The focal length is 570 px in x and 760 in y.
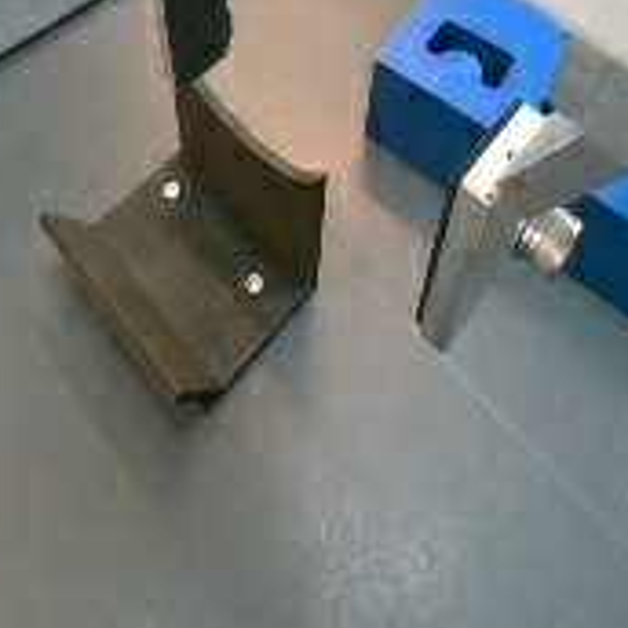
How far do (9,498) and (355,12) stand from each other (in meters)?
0.362

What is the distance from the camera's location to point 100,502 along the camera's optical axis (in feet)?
0.928

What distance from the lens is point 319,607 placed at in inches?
10.65

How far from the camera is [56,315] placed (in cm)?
32.5

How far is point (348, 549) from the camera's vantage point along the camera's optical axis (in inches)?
11.13

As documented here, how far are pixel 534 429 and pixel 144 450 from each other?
209 millimetres

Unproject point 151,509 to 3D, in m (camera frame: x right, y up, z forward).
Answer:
(-0.081, -0.073, 0.283)

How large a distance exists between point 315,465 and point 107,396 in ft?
0.381

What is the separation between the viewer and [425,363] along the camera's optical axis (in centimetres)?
32.8

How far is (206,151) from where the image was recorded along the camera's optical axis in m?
0.349

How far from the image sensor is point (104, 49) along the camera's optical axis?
42.2 centimetres

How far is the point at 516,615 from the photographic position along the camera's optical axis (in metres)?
0.276

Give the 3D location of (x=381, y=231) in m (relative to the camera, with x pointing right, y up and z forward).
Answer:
(0.043, 0.040, 0.365)

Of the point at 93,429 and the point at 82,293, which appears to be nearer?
the point at 93,429

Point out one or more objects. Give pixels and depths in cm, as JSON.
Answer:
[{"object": "board", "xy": [439, 111], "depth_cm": 35.3}, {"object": "fixture", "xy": [195, 268], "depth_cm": 33.5}]

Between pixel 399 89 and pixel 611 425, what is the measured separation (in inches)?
7.53

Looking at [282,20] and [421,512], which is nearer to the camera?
[421,512]

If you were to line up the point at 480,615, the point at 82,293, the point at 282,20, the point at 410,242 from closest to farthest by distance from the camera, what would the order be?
the point at 480,615, the point at 82,293, the point at 410,242, the point at 282,20
